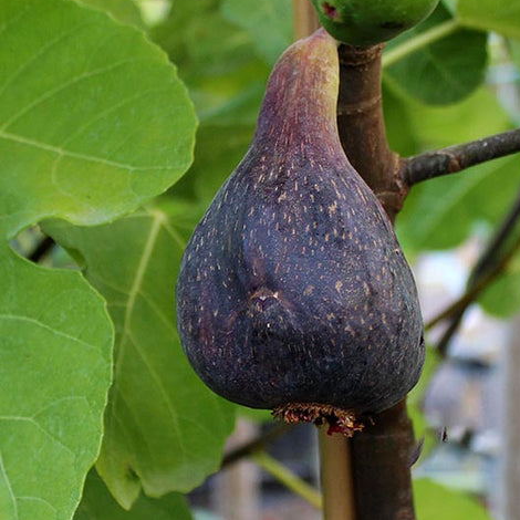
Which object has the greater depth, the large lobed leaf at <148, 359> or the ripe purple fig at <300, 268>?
the large lobed leaf

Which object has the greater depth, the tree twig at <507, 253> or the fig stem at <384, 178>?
the tree twig

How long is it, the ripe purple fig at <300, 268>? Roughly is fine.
3 in

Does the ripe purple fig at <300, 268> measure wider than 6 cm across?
no

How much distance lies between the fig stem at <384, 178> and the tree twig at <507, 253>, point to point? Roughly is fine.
9 in

